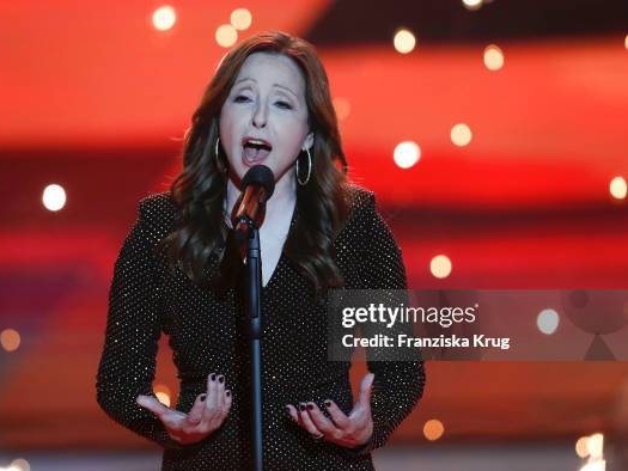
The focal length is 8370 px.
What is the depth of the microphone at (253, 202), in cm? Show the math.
Opposite edges: (265, 165), (240, 239)
True size across the view ≈ 11.0 cm
Apparent size = √((265 - 240)² + (239 - 165)²) = 78 px
Distance from the camera = focal length × true size / apparent size = 8370 × 11.0 / 78 = 1180.4 cm
